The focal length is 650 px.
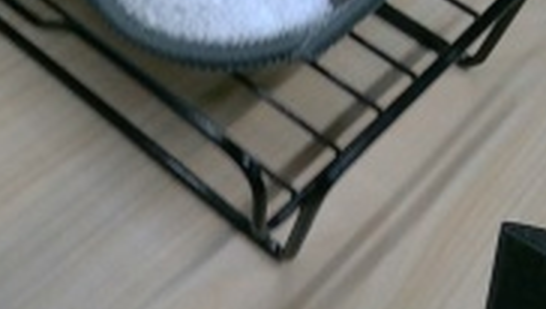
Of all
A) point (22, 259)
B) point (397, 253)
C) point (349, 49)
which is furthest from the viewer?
point (349, 49)

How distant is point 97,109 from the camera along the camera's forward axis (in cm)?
20.2

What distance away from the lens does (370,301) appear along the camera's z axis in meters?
0.182

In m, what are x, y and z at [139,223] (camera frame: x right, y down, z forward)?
(-0.038, 0.020, 0.182)

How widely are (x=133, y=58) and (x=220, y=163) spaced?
0.165 feet

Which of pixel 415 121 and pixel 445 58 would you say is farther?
pixel 415 121

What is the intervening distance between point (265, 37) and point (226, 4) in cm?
1.3

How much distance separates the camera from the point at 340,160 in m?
0.155

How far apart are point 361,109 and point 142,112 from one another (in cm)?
7.2

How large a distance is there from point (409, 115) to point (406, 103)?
0.058 m

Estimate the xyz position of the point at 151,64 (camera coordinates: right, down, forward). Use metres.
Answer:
(-0.041, -0.030, 0.218)

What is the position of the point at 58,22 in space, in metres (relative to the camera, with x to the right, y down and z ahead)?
(-0.074, -0.046, 0.222)

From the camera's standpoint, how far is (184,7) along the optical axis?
171 mm

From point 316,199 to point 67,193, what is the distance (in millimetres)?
75

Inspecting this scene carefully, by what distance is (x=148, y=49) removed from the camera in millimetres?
171

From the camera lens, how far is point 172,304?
0.170 meters

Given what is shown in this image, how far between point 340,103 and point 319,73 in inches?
0.54

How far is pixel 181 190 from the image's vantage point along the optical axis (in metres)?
0.191

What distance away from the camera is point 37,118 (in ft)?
0.646

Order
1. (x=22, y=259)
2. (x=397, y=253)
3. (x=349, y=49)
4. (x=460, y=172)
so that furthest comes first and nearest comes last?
(x=349, y=49) > (x=460, y=172) > (x=397, y=253) > (x=22, y=259)

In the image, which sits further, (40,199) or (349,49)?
(349,49)

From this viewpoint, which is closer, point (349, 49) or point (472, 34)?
point (472, 34)

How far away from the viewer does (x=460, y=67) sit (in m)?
0.243
